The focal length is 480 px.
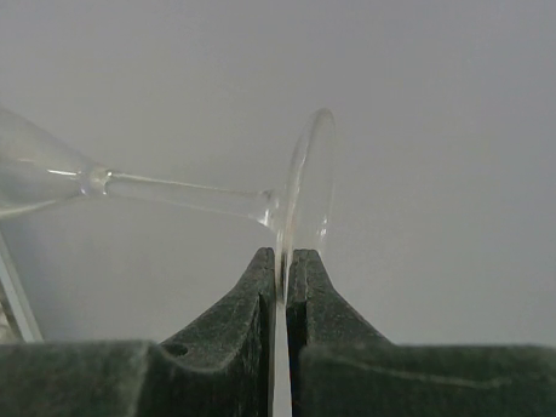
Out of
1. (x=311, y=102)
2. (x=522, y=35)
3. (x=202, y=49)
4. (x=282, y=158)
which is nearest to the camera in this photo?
(x=522, y=35)

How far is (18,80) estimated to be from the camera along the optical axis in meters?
0.54

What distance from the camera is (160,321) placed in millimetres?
435

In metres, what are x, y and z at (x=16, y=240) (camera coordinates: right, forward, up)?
(-0.300, 0.565, -0.037)

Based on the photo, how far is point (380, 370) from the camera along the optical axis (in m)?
0.03

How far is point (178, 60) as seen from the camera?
379 mm

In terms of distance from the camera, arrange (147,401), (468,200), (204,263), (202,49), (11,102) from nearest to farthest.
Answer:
1. (147,401)
2. (468,200)
3. (204,263)
4. (202,49)
5. (11,102)

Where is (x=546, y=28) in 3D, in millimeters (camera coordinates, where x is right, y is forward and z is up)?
(124, 208, 83)

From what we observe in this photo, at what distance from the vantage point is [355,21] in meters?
0.27

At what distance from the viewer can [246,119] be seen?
34.1 cm

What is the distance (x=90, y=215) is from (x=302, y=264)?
408 mm

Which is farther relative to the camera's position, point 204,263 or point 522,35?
point 204,263

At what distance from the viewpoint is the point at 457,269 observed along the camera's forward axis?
25.2cm

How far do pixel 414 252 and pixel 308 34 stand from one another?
15.0cm

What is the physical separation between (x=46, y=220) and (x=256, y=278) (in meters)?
0.48

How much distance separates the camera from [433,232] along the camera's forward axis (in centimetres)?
25.8

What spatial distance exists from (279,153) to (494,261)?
153 millimetres

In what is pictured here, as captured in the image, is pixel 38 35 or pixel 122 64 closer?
pixel 122 64

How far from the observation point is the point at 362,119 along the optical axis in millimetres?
276

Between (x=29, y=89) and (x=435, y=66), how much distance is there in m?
0.45

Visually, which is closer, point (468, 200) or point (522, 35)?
point (522, 35)

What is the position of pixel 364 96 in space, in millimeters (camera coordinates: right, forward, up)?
(50, 274, 65)

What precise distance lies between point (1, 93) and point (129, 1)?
0.25 meters
